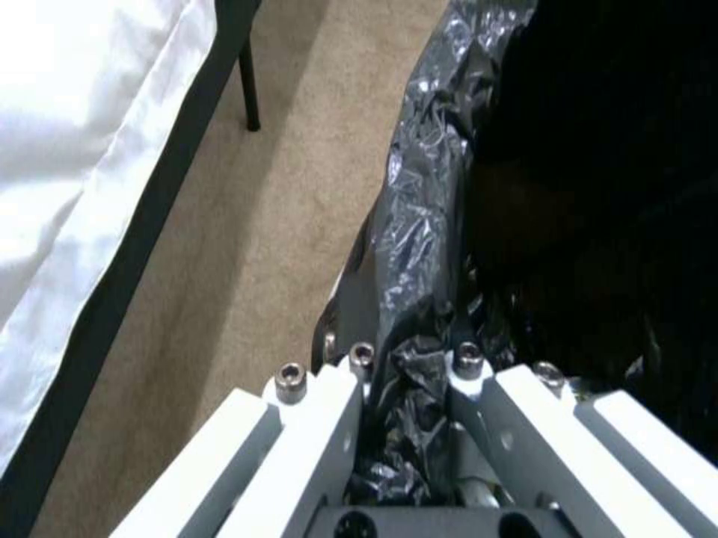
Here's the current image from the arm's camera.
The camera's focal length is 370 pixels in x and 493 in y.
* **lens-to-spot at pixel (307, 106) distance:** 761mm
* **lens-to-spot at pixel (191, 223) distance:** 610mm
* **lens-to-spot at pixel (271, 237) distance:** 620mm
